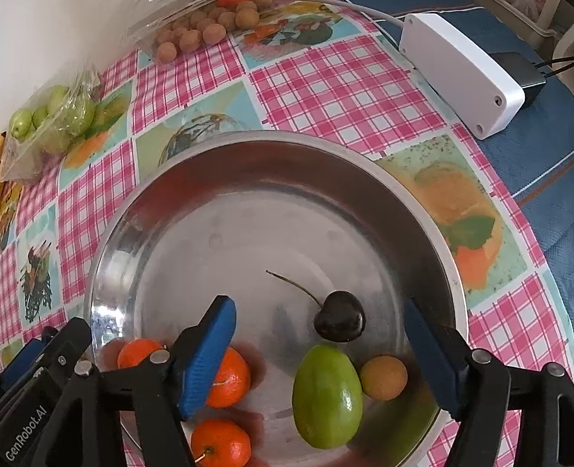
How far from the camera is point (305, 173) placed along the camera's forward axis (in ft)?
0.541

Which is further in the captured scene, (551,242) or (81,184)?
(81,184)

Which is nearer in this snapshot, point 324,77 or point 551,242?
point 551,242

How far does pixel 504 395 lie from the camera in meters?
0.044

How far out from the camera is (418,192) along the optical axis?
16.4 centimetres

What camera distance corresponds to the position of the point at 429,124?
0.577ft

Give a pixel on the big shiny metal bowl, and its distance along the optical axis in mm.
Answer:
(273,168), 171 mm

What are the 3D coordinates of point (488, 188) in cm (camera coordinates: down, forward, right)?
(-3.1, 15.4, 13.6)

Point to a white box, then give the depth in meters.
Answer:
(461,71), 0.146 meters

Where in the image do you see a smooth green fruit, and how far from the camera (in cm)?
(328, 398), 11.4 cm

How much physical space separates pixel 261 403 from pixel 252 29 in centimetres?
33.7

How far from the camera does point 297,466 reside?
5.05 inches

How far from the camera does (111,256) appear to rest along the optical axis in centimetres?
16.7

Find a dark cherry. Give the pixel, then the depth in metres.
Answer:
(340, 317), 0.135 metres

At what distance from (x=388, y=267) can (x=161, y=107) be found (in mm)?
238

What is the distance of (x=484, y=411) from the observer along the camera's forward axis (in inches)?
1.66

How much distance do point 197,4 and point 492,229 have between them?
0.301 m

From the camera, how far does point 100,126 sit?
0.253 meters

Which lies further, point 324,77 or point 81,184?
point 81,184

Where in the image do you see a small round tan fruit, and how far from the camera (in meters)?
[383,377], 0.121 meters

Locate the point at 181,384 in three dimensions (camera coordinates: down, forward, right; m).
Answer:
(0.041, 0.065, -0.030)

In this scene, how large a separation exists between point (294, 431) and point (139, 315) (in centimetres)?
13.0
